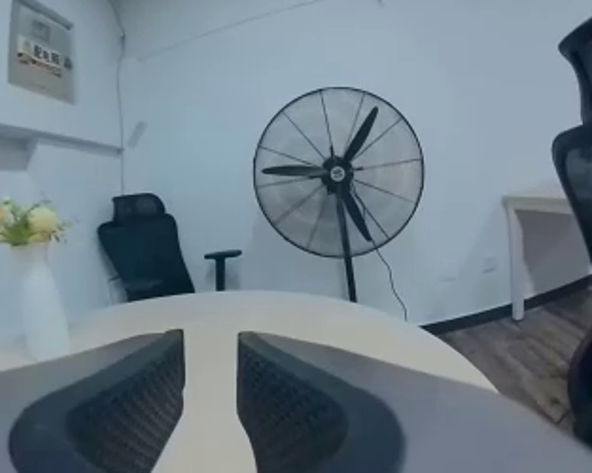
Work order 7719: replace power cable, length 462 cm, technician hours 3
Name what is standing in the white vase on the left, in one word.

Flowers

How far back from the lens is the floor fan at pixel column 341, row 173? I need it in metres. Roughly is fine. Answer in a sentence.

It's roughly 1.3 m from the lens.

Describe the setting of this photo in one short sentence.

It is an office-like room with white walls and a dark wood-look floor.

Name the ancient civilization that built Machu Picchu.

The Inca

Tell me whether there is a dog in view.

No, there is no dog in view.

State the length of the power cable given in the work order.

462 cm

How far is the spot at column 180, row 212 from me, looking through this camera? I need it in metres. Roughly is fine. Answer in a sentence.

The camera is 1.8 m from the spot at column 180, row 212.

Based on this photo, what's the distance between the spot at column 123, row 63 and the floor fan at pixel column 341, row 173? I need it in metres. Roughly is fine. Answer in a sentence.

The distance is about 1.7 m.

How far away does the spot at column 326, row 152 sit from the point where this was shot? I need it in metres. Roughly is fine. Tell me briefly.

Depth: 1.4 m.

